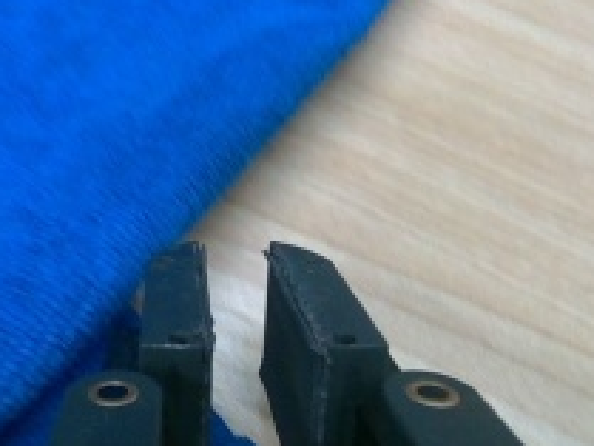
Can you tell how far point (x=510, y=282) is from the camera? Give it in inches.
roughly 5.4 in

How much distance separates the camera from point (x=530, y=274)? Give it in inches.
roughly 5.5 in

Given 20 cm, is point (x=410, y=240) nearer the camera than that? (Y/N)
Y

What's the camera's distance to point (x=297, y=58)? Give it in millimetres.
roughly 140 mm

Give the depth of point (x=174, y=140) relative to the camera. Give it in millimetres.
roughly 118 mm

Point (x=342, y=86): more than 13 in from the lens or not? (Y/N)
N

